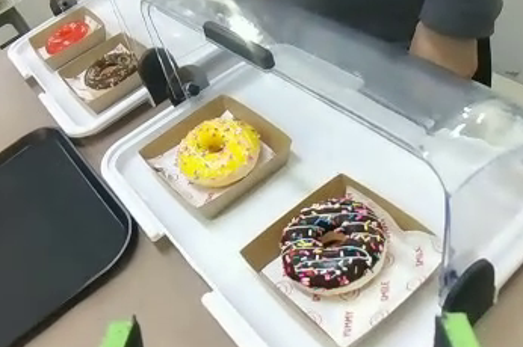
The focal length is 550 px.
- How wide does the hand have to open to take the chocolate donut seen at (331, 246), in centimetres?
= 8.8
